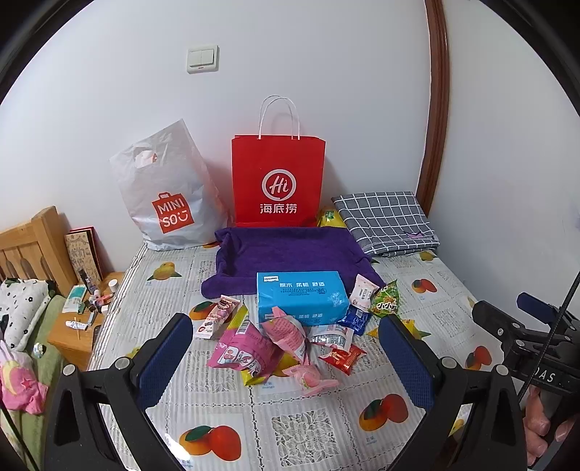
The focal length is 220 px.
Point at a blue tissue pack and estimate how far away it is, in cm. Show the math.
Pixel: (313, 296)
Edges: (257, 299), (347, 298)
Apparent span = √((347 - 257)² + (299 - 298)²) = 90 px
Physical span ≈ 15.1 cm
Depth = focal length × physical span / apparent span = 220 × 15.1 / 90 = 36.9 cm
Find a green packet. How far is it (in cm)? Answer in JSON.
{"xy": [385, 301], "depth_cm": 38.8}
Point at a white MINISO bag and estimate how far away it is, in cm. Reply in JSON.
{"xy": [168, 188], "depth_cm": 44.0}
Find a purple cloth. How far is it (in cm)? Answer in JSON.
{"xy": [248, 250], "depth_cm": 55.8}
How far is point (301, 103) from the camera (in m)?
0.539
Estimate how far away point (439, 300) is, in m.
0.433
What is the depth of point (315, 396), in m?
0.267
